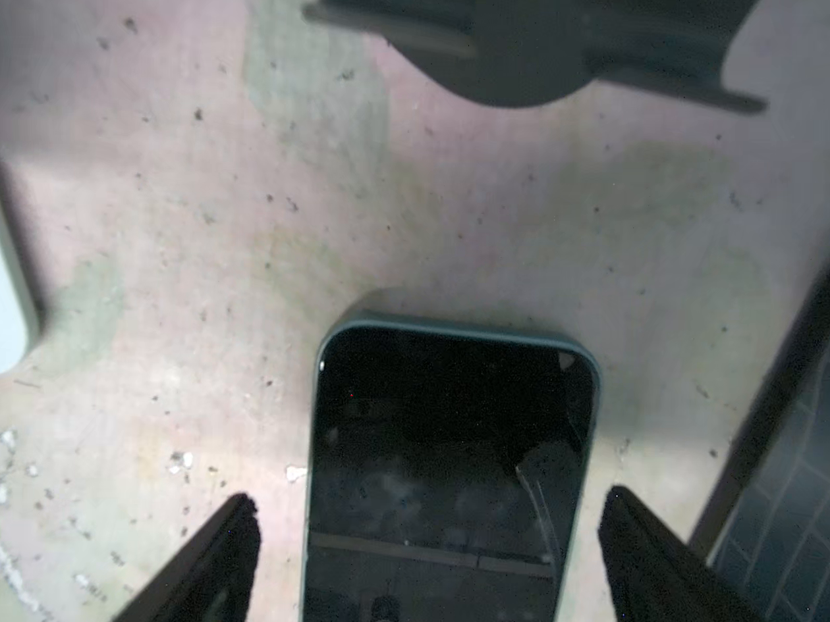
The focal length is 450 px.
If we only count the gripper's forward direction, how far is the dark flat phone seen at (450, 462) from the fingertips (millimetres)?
Around 21 mm forward.
